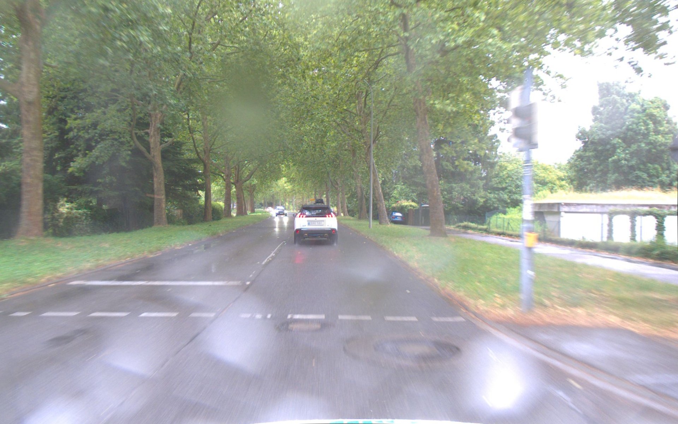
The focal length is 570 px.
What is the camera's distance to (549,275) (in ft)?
37.0

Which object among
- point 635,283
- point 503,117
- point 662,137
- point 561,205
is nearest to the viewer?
point 635,283

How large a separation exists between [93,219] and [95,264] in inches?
975

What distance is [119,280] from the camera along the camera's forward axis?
11.4 metres

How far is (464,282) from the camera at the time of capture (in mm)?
10192

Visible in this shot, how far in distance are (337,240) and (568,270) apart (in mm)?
11233

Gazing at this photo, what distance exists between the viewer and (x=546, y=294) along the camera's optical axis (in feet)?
27.9

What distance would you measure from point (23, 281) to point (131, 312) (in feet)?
11.5

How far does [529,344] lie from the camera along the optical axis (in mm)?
6626

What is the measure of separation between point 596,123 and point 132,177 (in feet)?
151

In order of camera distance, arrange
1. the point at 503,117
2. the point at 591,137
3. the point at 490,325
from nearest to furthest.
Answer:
the point at 490,325 → the point at 503,117 → the point at 591,137

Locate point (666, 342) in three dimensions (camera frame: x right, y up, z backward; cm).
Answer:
(367, -145, -649)

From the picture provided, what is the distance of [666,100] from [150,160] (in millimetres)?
52742

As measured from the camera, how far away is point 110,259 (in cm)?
1470

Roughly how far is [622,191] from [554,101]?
2631 cm

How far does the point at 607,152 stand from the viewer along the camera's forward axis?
218 ft

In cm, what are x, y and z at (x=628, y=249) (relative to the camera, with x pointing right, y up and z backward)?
(1022, -142, -2055)

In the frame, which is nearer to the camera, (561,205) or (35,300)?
(35,300)

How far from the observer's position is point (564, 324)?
7.48 m

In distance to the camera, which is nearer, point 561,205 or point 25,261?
point 25,261

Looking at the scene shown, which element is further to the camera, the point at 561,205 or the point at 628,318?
the point at 561,205

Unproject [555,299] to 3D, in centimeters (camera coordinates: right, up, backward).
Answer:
(312, -128, -841)

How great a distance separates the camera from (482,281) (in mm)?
10506
